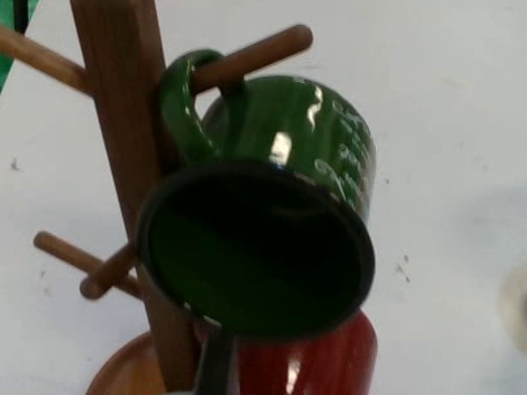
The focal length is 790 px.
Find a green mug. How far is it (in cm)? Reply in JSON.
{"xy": [277, 215], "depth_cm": 36.1}
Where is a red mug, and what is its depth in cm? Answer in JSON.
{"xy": [303, 378], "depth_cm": 37.3}
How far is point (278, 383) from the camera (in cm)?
36.7
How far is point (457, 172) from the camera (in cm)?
64.5
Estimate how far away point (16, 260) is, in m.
0.607
